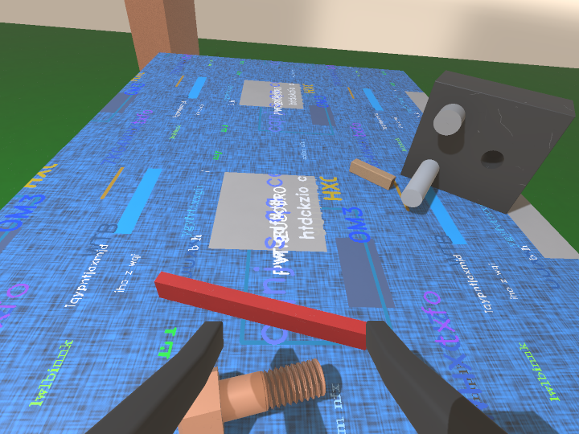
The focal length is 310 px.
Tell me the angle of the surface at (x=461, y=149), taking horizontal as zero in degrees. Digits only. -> 90
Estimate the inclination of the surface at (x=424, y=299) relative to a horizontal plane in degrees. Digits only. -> 0
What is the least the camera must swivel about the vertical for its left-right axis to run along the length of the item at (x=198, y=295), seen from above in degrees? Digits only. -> 13
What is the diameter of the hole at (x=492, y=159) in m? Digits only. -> 0.020
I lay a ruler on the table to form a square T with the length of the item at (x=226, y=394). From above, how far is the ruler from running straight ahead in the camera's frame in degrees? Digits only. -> 15
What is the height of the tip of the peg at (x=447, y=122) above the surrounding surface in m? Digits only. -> 0.020
